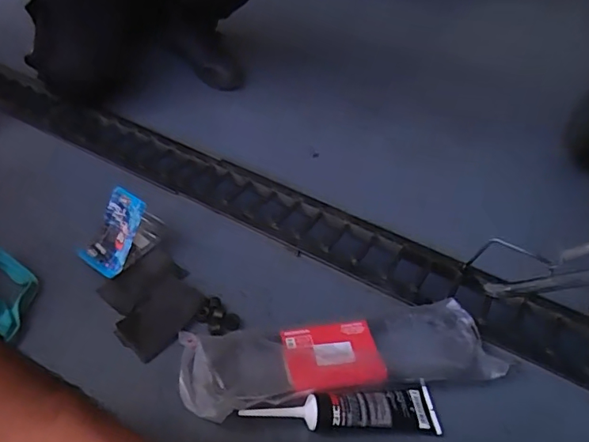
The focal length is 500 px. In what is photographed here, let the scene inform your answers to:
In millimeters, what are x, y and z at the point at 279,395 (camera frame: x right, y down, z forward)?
(-18, 200, 566)

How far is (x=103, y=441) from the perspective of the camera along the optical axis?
0.292m

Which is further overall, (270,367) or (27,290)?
(27,290)

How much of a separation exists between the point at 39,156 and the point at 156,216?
0.979 ft

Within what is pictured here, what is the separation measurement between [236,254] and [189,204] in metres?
0.140

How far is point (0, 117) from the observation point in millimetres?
987

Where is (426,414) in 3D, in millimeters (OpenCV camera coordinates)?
(161, 237, 605)

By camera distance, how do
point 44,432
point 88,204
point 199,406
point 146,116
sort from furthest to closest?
1. point 146,116
2. point 88,204
3. point 199,406
4. point 44,432

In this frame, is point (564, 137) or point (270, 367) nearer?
point (270, 367)

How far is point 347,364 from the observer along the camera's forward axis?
0.633 m

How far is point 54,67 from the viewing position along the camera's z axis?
1.000 metres

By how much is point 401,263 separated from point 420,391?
25.0 centimetres

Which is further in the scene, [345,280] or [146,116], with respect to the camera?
[146,116]

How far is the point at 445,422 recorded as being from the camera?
60.4 centimetres

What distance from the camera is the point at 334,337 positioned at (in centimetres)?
65.6

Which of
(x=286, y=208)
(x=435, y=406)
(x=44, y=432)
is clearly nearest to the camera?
(x=44, y=432)

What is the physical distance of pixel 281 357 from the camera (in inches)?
24.36

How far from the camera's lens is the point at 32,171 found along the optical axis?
88.0cm

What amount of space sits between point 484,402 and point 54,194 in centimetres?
73.1

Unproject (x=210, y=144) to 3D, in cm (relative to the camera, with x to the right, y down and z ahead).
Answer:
(-19.3, -17.5, 113.0)

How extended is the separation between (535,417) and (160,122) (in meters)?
0.888

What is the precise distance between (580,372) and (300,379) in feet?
1.253

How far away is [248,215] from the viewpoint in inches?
33.41
